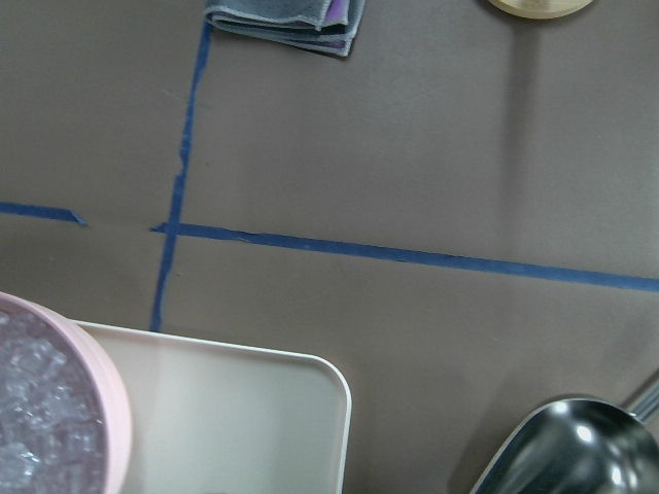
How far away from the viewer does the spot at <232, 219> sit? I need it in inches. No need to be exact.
About 16 in
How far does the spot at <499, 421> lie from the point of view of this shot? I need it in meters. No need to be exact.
About 0.36 m
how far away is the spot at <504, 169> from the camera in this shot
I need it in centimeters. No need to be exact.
About 39 cm
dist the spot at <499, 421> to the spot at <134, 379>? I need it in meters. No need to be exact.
About 0.29 m
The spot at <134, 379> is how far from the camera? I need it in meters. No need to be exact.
About 0.38 m
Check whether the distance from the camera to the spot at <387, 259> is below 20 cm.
No
